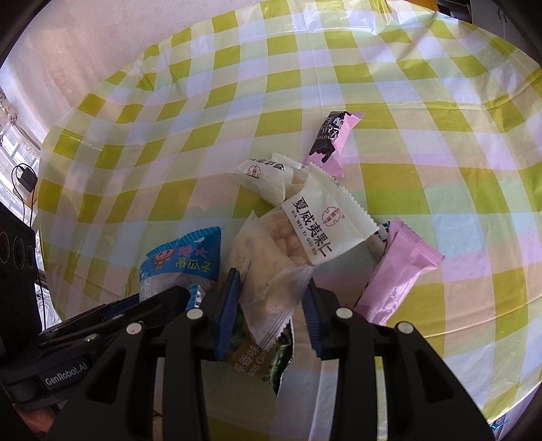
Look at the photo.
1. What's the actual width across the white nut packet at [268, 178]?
~3 centimetres
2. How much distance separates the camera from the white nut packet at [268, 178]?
~14 centimetres
